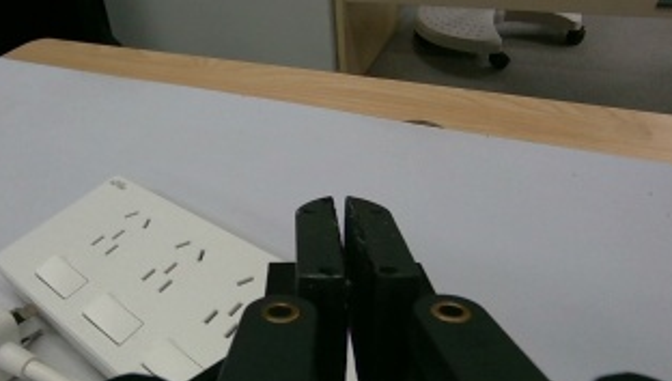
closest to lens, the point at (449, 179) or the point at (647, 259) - The point at (647, 259)
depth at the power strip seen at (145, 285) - 21.3 centimeters
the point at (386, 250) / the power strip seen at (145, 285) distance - 16.8 centimeters
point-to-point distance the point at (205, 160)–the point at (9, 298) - 14.8 centimeters
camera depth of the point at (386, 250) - 8.2 centimeters
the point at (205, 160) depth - 33.0 centimeters
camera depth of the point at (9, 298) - 24.2 centimeters
